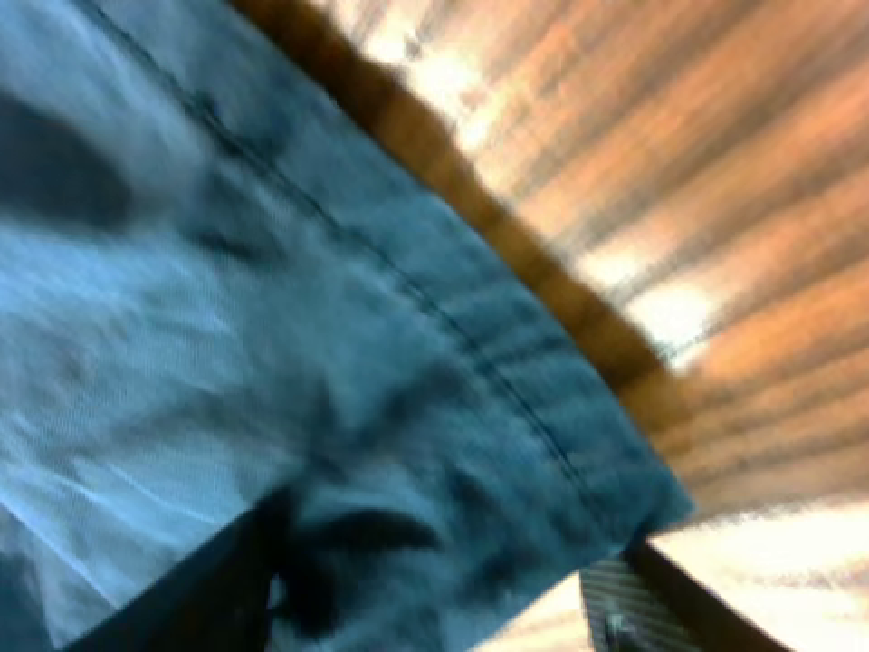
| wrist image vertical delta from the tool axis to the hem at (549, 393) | up 3cm |
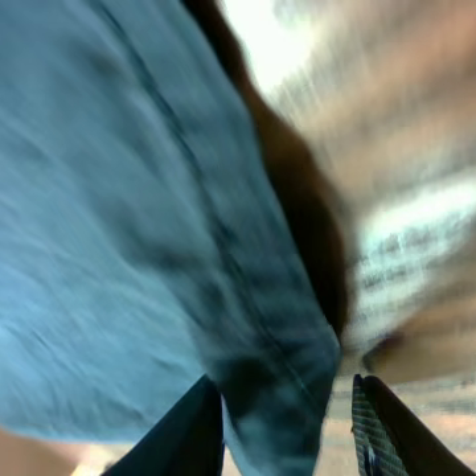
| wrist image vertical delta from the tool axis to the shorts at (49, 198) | up 4cm |
